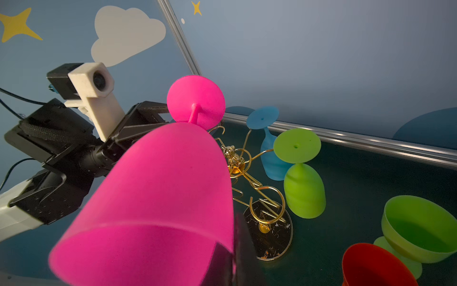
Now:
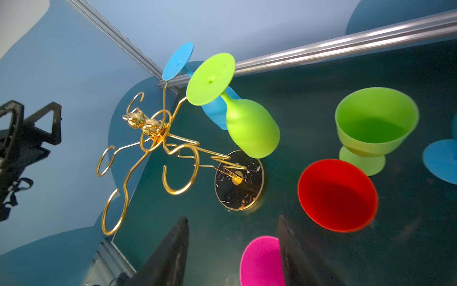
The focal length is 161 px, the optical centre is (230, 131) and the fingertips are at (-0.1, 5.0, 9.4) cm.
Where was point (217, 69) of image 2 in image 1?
[303, 140]
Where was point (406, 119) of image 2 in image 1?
[451, 237]
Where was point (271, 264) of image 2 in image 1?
out of view
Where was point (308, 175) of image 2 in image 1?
[352, 254]
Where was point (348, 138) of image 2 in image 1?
[393, 232]
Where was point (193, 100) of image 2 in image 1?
[280, 156]
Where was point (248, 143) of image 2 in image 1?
[300, 202]
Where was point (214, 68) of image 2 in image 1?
[300, 138]
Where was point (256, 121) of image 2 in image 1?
[314, 187]
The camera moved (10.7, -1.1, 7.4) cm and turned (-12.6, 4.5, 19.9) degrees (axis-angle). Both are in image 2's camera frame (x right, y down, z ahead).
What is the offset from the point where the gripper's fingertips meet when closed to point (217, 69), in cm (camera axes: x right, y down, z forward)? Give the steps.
Same point in image 1: (303, 140)
Lens distortion: small
With the camera's turn undone = (303, 140) rotated by (12.6, -4.5, -19.9) degrees = (283, 82)
Shift in x = 283 - 217 = 66 px
Pixels from centre = 283 - 230 = 53 px
Depth = (focal length * move right - pixels from centre * move ahead) / shift = (161 * 10.7 - 53 * 7.4) / 66 = (1722.7 - 392.2) / 66 = 1330.5 / 66 = 20.2 cm
Right of the camera ~ -1.5 cm
Down from the camera ~ -7.3 cm
Offset = (right, down, depth) - fingertips = (-1.5, -7.3, 20.2) - (-0.1, 5.0, 9.4) = (-1.4, -12.3, 10.8) cm
Would the fingertips close on that exact spot? no
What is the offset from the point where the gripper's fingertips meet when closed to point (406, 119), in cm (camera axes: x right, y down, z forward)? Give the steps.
Same point in image 1: (451, 237)
Lens distortion: small, but non-square pixels can throw off triangulation
Depth ~ 21.0 cm
Right of the camera ~ 23.1 cm
Down from the camera ~ -1.4 cm
Offset = (right, down, depth) - fingertips = (23.1, -1.4, 21.0) - (-0.1, 5.0, 9.4) = (23.2, -6.4, 11.6) cm
Would the fingertips close on that exact spot? no
